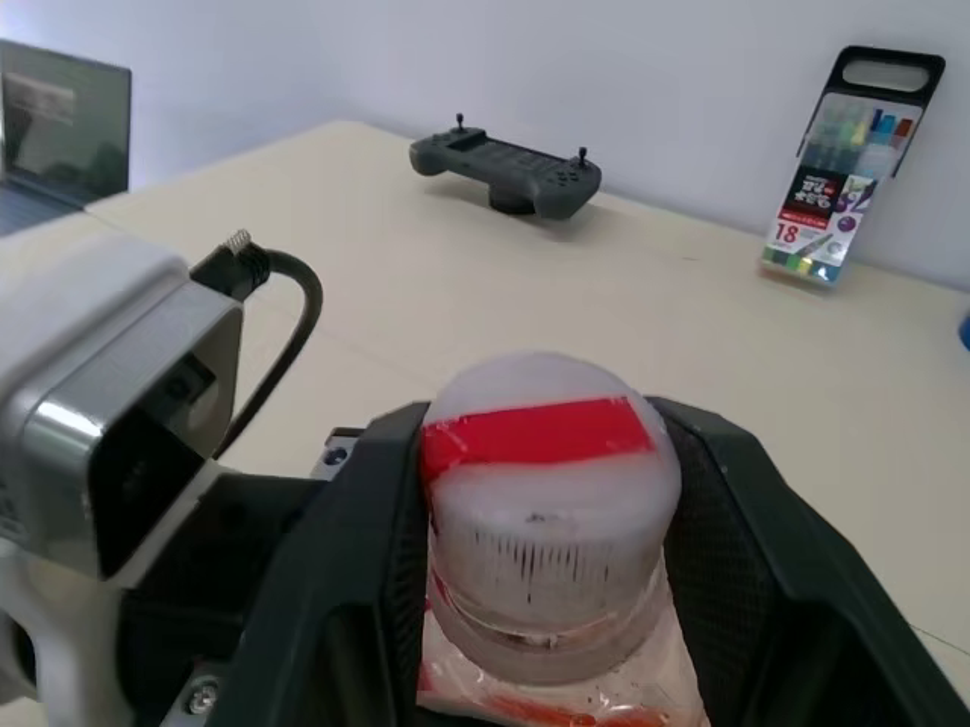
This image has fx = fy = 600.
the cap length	5 cm.
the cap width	3 cm.
